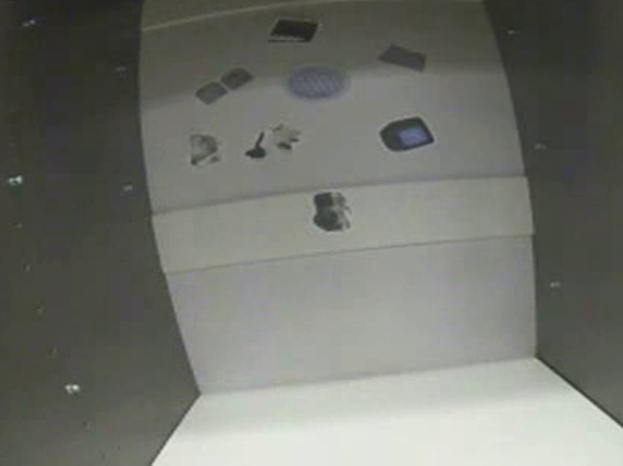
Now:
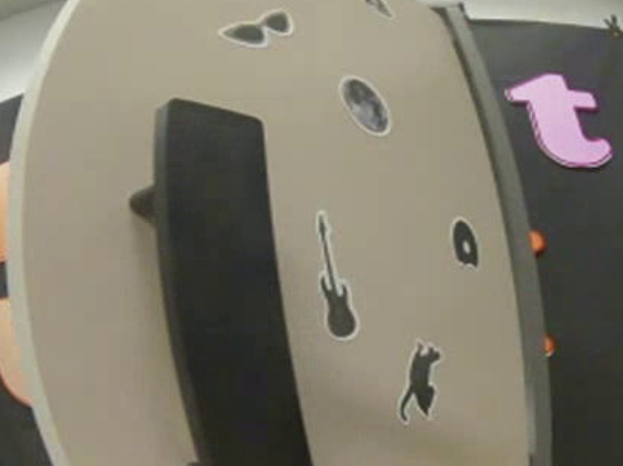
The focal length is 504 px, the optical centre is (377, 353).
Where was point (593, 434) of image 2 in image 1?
out of view
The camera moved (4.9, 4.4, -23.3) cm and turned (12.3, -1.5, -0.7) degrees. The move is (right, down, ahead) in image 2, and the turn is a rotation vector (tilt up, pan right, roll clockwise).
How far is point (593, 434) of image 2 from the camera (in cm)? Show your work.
Match in image 1: out of view, so can't triangulate
Depth ≈ 96.2 cm
